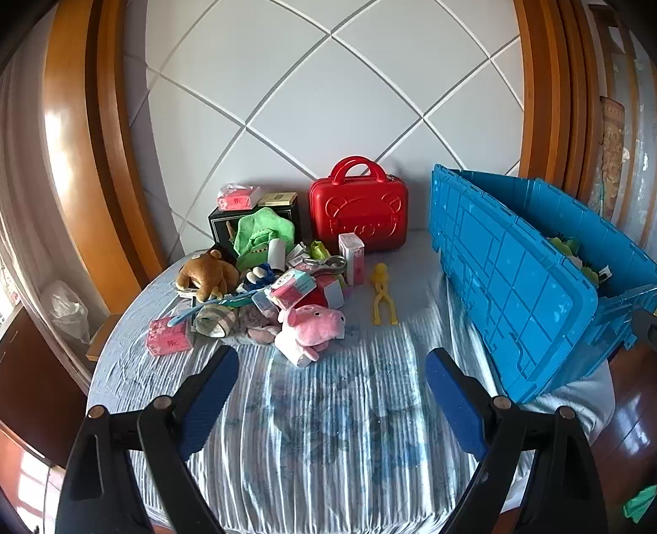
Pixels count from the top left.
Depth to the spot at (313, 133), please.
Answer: roughly 767 millimeters
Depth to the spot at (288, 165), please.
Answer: roughly 821 millimeters
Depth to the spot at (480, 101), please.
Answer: roughly 689 millimeters
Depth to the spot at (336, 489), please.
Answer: roughly 279 millimeters
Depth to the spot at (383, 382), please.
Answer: roughly 443 millimeters
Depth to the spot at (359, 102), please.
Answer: roughly 716 millimeters
